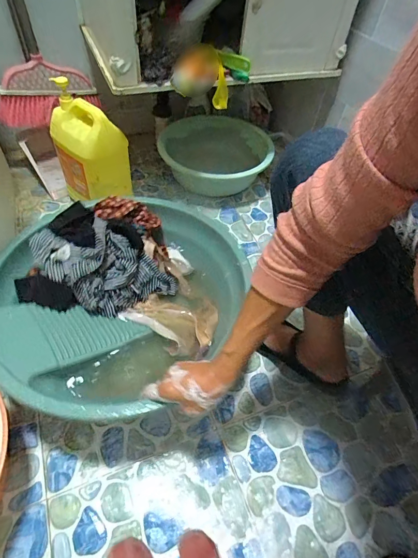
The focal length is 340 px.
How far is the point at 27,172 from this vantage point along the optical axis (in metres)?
1.172

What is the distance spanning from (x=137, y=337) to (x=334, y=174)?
1.528 feet

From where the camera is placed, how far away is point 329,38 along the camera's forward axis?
2.865ft

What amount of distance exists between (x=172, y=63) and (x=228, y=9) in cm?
23.7

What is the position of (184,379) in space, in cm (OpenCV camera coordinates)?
(-3.4, 14.0, 47.2)

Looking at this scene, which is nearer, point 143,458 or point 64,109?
point 143,458

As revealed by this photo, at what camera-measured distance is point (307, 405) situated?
2.214 feet

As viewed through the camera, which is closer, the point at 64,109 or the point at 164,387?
the point at 164,387

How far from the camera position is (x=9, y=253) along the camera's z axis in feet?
2.146

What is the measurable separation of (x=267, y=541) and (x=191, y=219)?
62.4 centimetres

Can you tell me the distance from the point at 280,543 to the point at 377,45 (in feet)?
3.709

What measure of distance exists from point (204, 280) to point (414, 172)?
52.5cm

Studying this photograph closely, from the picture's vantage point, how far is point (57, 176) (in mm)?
1127

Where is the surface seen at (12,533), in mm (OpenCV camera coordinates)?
(-299, 388, 513)

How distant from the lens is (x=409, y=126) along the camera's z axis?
0.817 feet

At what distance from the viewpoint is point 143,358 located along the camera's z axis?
24.59 inches

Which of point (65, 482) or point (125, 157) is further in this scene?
point (125, 157)

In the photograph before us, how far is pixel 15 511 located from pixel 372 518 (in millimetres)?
574

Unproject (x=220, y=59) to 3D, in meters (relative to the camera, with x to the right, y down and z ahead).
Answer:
(0.027, -0.524, 0.805)

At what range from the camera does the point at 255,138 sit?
1218 mm

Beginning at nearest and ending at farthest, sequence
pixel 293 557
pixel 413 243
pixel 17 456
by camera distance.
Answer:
1. pixel 413 243
2. pixel 293 557
3. pixel 17 456

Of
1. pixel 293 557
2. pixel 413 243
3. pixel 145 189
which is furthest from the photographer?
pixel 145 189

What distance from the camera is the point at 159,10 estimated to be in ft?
2.516
